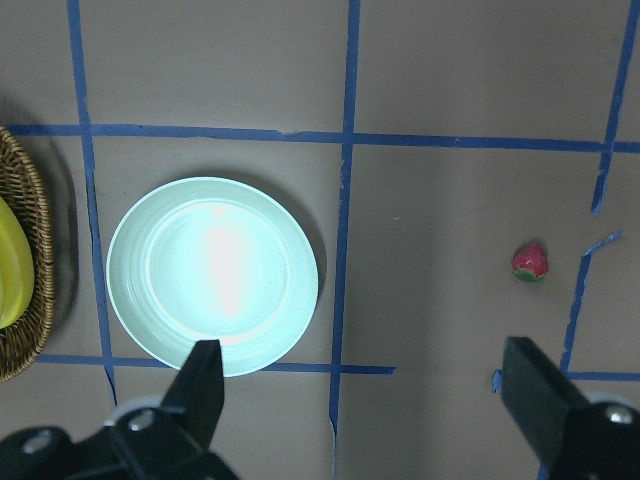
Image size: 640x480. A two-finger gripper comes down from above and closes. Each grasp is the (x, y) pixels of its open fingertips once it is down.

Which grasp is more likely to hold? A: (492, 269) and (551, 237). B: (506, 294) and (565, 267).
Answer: A

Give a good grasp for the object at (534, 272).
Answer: [[499, 246], [555, 272]]

